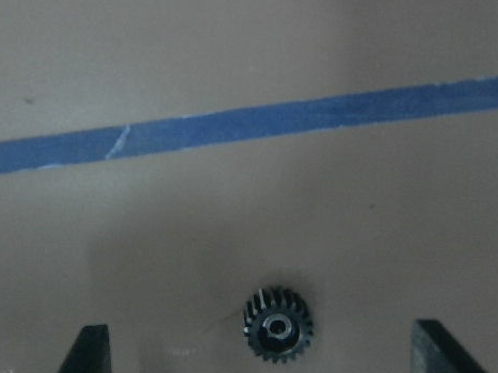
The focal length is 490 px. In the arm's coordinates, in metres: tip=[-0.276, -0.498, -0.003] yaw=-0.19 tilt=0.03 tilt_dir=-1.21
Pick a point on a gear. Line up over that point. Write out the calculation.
Gear: at (277, 324)
Going straight down, the gripper lands at: (256, 333)
Offset right in the image ≈ 0.006 m
Offset up in the image ≈ 0.003 m
Image right, in the arm's axes = (cos(yaw), sin(yaw)) = (cos(-0.19), sin(-0.19)) = (0.982, -0.189)
Image up, in the arm's axes = (-sin(yaw), cos(yaw)) = (0.189, 0.982)
Move = offset right × image right + offset up × image up = 0.006 × (0.982, -0.189) + 0.003 × (0.189, 0.982) = (0.006, 0.002) m
Target = tip + move = (-0.276, -0.498) + (0.006, 0.002) = (-0.270, -0.496) m
Distance to move = √(0.006² + 0.002²) = 0.006 m
Lined up to begin with (within 0.02 m)? 0.006 < 0.02, so yes
